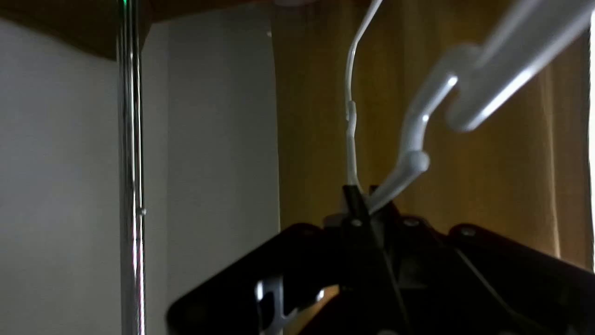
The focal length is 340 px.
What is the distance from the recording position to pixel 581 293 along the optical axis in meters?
0.091

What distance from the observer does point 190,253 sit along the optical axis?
1.722 meters

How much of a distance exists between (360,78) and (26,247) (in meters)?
1.359

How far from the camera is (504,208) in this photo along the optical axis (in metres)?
0.993

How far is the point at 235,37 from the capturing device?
5.390 ft

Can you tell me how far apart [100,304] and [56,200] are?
0.492 m

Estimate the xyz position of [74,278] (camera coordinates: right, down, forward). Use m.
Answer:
(-0.914, 0.447, 1.384)

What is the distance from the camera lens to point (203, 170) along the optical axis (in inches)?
67.14

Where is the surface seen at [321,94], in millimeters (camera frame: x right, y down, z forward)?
(83, -283, 1292)

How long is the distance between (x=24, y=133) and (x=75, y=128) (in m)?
0.177

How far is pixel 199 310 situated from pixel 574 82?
1.211 metres

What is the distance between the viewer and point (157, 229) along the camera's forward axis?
5.700ft

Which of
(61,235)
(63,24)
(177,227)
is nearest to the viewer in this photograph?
(63,24)

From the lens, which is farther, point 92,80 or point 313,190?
point 92,80

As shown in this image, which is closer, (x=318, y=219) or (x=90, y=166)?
(x=318, y=219)

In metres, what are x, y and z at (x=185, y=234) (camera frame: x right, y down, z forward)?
(-0.583, 0.334, 1.739)

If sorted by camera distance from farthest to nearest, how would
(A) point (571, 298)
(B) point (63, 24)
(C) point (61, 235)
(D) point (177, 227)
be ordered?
(D) point (177, 227)
(C) point (61, 235)
(B) point (63, 24)
(A) point (571, 298)

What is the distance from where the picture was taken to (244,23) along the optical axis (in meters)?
1.620

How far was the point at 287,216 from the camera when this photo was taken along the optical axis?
1331 millimetres

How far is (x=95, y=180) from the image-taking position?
4.814 ft

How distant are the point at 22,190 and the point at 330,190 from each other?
3.659 feet

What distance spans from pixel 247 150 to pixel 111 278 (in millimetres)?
832

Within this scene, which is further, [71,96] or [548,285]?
[71,96]
